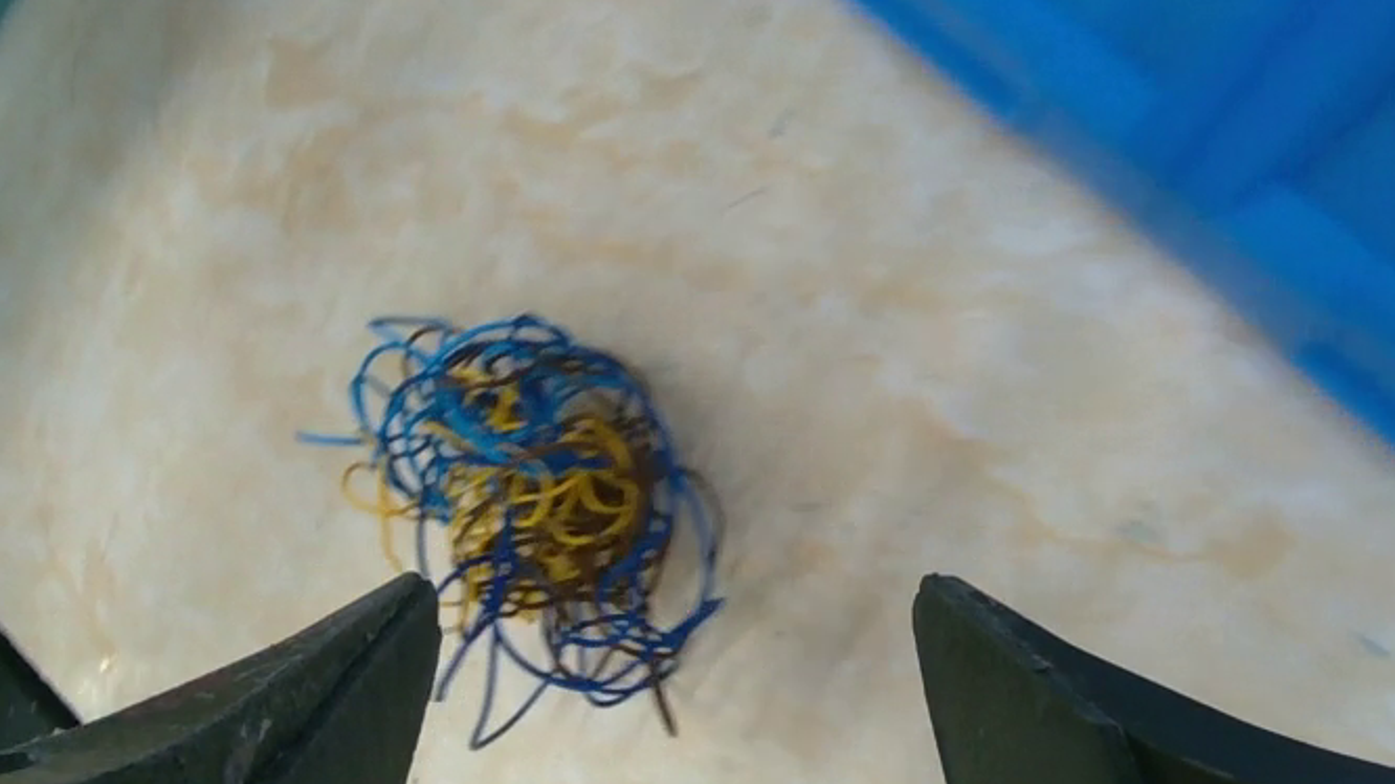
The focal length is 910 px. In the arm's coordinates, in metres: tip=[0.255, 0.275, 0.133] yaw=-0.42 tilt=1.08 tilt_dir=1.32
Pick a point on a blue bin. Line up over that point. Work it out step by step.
Blue bin: pixel (1316, 107)
Spot straight below the gripper: (807, 609)
Error right in the image ≈ 0.110 m
Error up in the image ≈ 0.085 m
Image right, in the arm's axes = (cos(yaw), sin(yaw)) = (cos(-0.42), sin(-0.42)) = (0.913, -0.408)
Image up, in the arm's axes = (-sin(yaw), cos(yaw)) = (0.408, 0.913)
Move = error right · image right + error up · image up = 0.110 · (0.913, -0.408) + 0.085 · (0.408, 0.913) = (0.135, 0.033) m
Target = tip + move = (0.255, 0.275) + (0.135, 0.033) = (0.390, 0.308) m
Distance to move = √(0.135² + 0.033²) = 0.139 m
Already lined up (within 0.02 m)? 0.139 ≥ 0.02, so no
